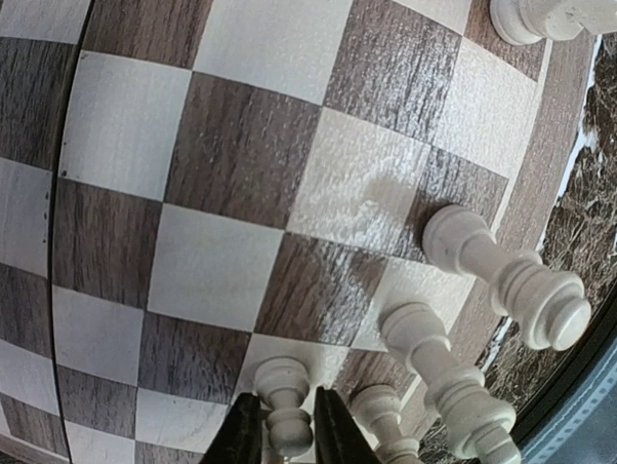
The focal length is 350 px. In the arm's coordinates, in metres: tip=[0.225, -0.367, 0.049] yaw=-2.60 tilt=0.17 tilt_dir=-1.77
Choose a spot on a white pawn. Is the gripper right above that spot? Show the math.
White pawn: at (283, 376)
Going straight down, the gripper lands at: (288, 405)
Offset right in the picture ≈ -0.001 m
Offset up in the picture ≈ 0.010 m
Picture right, in the arm's axes = (cos(yaw), sin(yaw)) = (cos(-2.60), sin(-2.60)) = (-0.857, -0.516)
Picture up, in the arm's axes = (-sin(yaw), cos(yaw)) = (0.516, -0.857)
Move = offset right · picture right + offset up · picture up = -0.001 · (-0.857, -0.516) + 0.010 · (0.516, -0.857) = (0.006, -0.008) m
New position = tip + move = (0.225, -0.367) + (0.006, -0.008) = (0.231, -0.375) m
Distance to move = √(0.006² + (-0.008)²) = 0.010 m
Lined up (within 0.02 m)? 0.010 < 0.02, so yes
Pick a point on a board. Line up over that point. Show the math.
Board: at (228, 146)
Going straight down, the gripper lands at: (288, 405)
Offset right in the picture ≈ -0.011 m
Offset up in the picture ≈ 0.072 m
Picture right, in the arm's axes = (cos(yaw), sin(yaw)) = (cos(-2.60), sin(-2.60)) = (-0.857, -0.516)
Picture up, in the arm's axes = (-sin(yaw), cos(yaw)) = (0.516, -0.857)
Move = offset right · picture right + offset up · picture up = -0.011 · (-0.857, -0.516) + 0.072 · (0.516, -0.857) = (0.047, -0.056) m
New position = tip + move = (0.225, -0.367) + (0.047, -0.056) = (0.272, -0.423) m
Distance to move = √(0.047² + (-0.056)²) = 0.073 m
Lined up before moving (within 0.02 m)? 0.073 ≥ 0.02, so no
